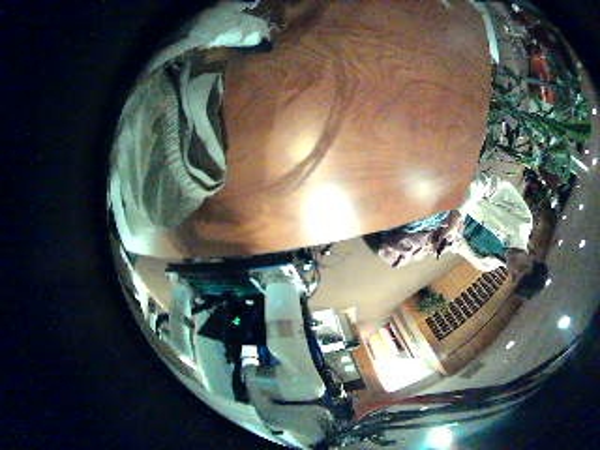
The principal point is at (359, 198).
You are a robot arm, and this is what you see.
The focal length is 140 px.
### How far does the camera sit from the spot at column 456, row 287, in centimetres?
327.1

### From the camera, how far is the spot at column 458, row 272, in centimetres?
350.2

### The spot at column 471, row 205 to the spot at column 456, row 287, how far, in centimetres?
451.5

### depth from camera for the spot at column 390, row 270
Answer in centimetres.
207.1

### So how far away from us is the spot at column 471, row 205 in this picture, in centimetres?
56.2

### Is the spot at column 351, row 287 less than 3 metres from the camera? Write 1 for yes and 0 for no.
1

